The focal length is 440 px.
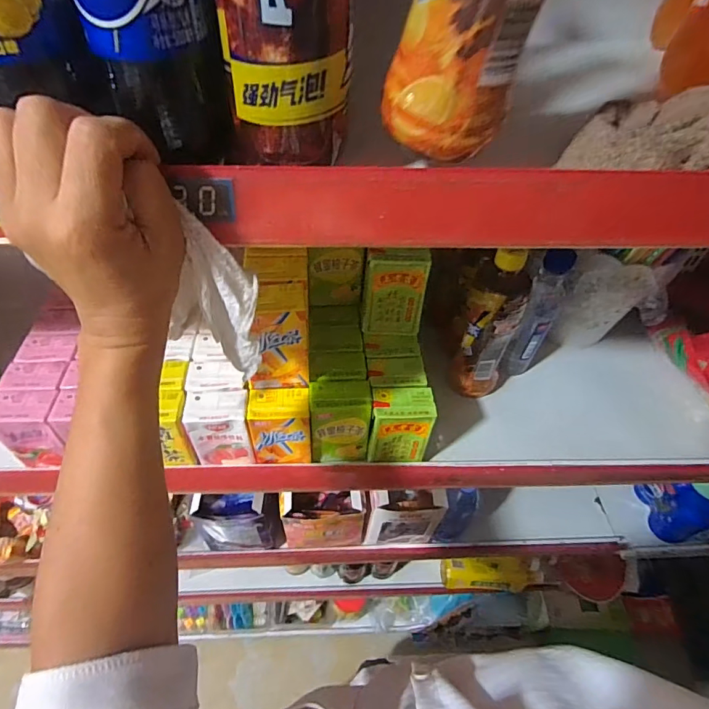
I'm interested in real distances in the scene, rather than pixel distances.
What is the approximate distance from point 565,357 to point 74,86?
661 millimetres

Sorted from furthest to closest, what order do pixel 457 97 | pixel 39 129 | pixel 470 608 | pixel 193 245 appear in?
pixel 470 608
pixel 193 245
pixel 457 97
pixel 39 129

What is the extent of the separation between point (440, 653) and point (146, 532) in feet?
3.804

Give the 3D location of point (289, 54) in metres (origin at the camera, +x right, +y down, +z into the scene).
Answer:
(-0.030, -0.134, 0.208)

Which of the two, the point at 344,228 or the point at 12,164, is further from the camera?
the point at 344,228

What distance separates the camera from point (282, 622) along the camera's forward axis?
1.079m

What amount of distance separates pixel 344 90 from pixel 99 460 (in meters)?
0.235

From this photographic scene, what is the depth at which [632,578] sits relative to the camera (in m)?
1.027

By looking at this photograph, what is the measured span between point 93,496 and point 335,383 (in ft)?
0.912

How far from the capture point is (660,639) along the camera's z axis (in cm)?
109.9

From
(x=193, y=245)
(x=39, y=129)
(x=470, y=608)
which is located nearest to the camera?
(x=39, y=129)

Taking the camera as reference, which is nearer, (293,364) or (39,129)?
(39,129)

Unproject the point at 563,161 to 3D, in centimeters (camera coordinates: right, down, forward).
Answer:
(12.5, -11.5, 28.1)

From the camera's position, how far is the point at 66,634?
0.212 m

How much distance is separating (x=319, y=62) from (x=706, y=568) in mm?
1753

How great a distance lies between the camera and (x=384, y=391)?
0.477 meters

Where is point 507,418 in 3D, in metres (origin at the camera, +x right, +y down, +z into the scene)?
(0.241, 0.105, 0.707)

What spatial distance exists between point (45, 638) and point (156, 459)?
0.104 m

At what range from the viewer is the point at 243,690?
3.559ft

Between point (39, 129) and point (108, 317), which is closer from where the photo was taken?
point (39, 129)

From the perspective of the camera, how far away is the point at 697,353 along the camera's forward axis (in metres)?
0.577

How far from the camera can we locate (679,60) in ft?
1.237

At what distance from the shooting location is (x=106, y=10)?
19.7 cm
